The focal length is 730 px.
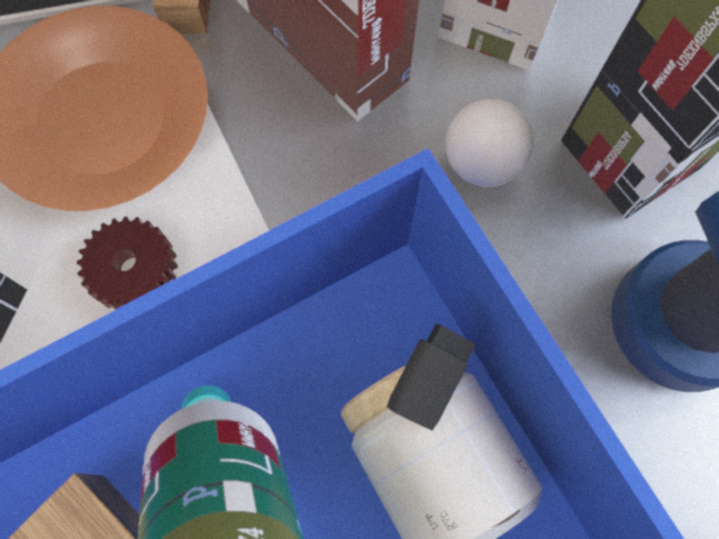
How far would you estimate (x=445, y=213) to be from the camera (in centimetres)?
37.2

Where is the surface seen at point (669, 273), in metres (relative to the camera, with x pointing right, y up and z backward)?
(0.188, -0.002, -0.440)

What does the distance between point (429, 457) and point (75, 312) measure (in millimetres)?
249

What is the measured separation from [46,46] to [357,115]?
0.223m

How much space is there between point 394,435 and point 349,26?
0.752 ft

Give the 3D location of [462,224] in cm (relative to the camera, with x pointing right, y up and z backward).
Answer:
(5.1, 2.2, -35.9)

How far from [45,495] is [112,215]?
0.593ft

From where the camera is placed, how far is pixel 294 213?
0.489 metres

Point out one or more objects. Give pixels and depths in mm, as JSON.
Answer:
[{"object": "gear", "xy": [120, 249], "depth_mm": 458}, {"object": "bottle", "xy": [215, 475], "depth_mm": 302}, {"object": "jar", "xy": [443, 465], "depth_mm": 361}, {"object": "plate", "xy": [97, 108], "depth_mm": 505}]

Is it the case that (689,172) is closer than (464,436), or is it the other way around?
(464,436)

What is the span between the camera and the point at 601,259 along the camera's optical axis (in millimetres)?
480

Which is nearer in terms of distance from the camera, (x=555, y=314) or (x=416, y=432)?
(x=416, y=432)

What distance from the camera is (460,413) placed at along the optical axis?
0.372 metres

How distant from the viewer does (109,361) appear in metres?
0.379

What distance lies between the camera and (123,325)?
34.5 centimetres

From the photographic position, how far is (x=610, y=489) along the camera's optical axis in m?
0.347

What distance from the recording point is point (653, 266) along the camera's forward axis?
44.2 cm
